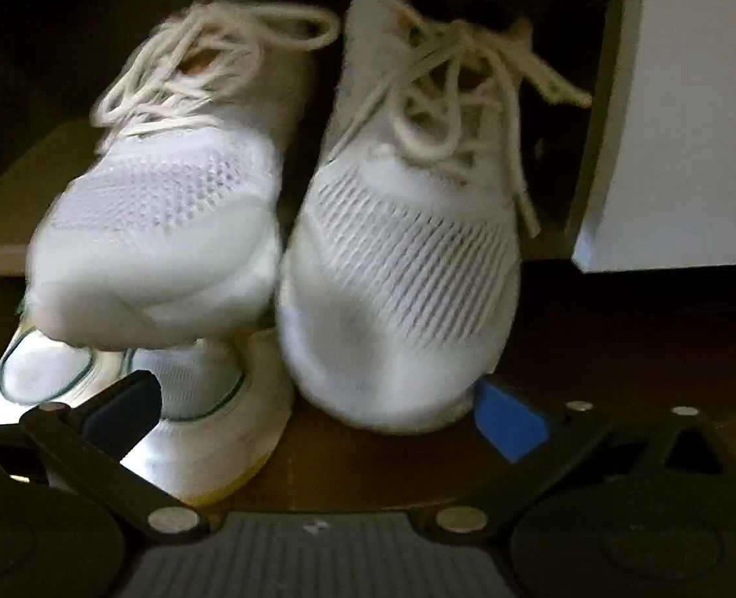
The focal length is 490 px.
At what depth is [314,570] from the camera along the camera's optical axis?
5.4 cm

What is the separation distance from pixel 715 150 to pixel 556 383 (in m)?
0.211

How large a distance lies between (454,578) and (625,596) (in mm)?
22

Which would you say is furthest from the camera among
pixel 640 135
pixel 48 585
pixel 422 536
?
pixel 640 135

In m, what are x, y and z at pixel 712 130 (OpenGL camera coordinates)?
(0.177, 0.081, -0.192)

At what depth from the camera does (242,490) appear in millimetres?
252

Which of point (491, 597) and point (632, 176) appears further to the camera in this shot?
point (632, 176)

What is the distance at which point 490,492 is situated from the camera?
74 mm

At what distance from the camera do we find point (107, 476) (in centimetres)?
6.9

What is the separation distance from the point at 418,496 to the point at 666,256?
0.637 feet

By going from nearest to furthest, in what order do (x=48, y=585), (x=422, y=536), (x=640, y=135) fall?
(x=48, y=585), (x=422, y=536), (x=640, y=135)

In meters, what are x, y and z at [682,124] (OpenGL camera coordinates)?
(0.157, 0.081, -0.194)

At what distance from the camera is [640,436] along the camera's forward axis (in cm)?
9.0

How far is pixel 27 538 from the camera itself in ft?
0.156

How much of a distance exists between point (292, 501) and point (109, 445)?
167 mm

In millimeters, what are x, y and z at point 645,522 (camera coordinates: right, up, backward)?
(40, -32, -57)

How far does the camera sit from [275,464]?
0.271m

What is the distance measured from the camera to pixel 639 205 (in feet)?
0.729

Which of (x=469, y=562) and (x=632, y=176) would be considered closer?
(x=469, y=562)

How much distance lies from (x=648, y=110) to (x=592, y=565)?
215 millimetres

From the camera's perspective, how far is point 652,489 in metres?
0.064

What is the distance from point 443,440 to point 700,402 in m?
0.241

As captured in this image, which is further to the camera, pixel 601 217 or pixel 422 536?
pixel 601 217
